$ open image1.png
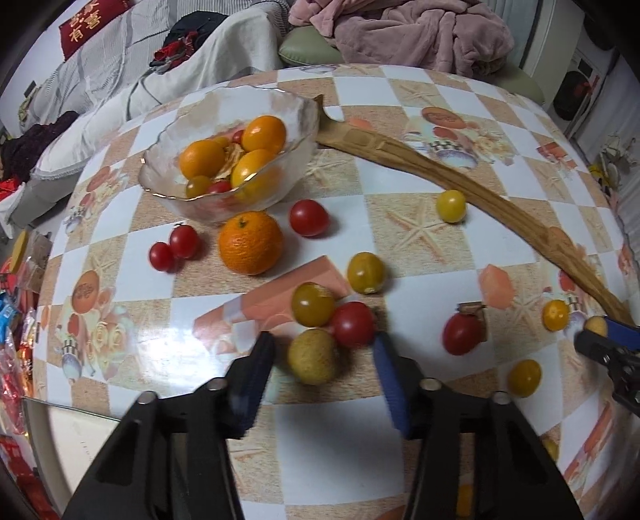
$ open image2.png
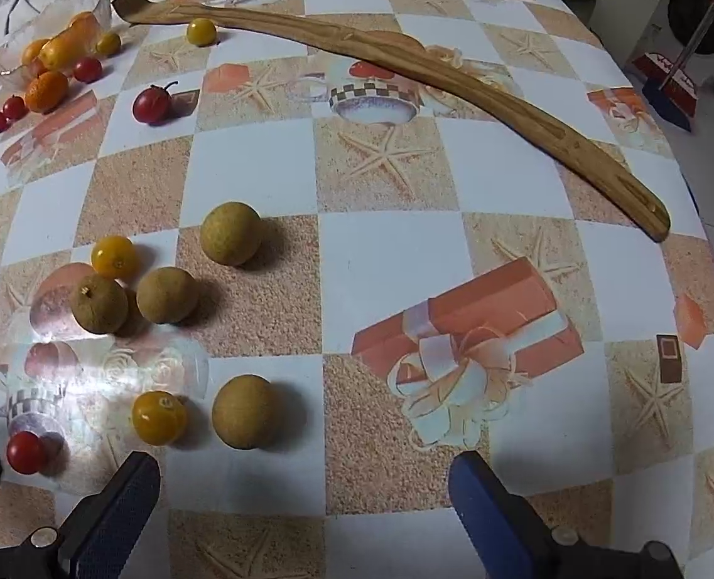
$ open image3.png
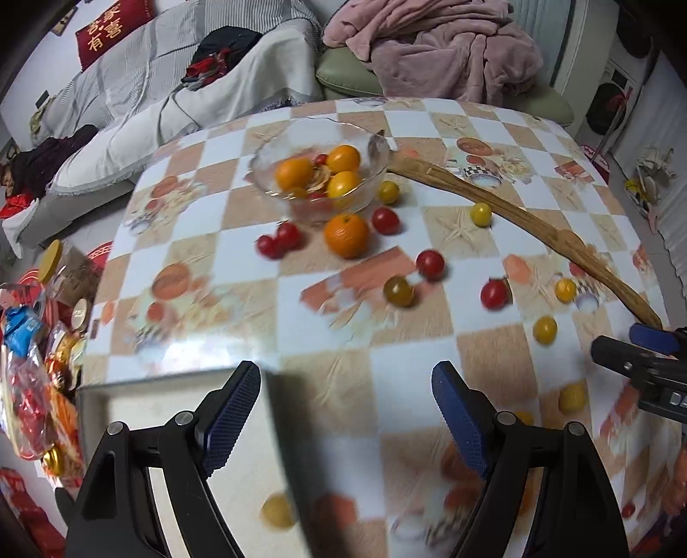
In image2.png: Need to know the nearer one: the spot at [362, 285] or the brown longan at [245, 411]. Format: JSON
{"answer": "brown longan at [245, 411]"}
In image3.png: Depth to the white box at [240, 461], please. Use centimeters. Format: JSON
{"answer_cm": 15.0}
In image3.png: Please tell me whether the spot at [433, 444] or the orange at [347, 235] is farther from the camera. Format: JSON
{"answer": "orange at [347, 235]"}
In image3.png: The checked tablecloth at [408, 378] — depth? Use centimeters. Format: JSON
{"answer_cm": 17.6}
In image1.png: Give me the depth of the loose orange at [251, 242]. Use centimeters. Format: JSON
{"answer_cm": 12.2}
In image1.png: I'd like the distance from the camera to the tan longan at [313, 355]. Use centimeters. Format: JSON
{"answer_cm": 10.4}
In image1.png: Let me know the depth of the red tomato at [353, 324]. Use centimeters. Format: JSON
{"answer_cm": 11.1}
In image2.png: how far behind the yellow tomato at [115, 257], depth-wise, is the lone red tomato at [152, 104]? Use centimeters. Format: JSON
{"answer_cm": 3.6}
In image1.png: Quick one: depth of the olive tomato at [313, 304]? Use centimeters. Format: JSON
{"answer_cm": 11.7}
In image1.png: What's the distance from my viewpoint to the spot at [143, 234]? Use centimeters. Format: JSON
{"answer_cm": 16.2}
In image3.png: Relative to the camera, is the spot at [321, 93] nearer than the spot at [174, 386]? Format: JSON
{"answer": false}
